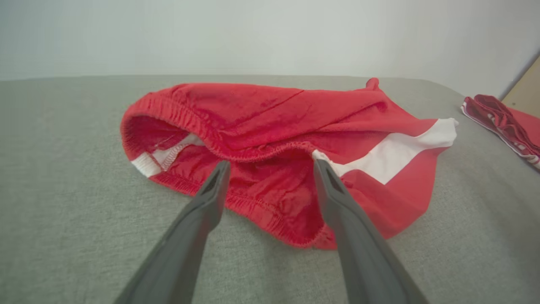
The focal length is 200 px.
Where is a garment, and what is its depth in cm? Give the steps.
Location: (267, 128)
Opposite edges: (287, 88), (292, 245)
Apparent span = √((292 − 287)² + (245 − 88)²) = 157 px
Actual span ≈ 12.6 cm
Distance = focal length × actual span ÷ apparent span = 200 × 12.6 ÷ 157 = 16.1 cm
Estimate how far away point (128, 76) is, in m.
0.313
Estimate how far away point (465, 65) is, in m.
0.793
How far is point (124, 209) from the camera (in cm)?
15.1
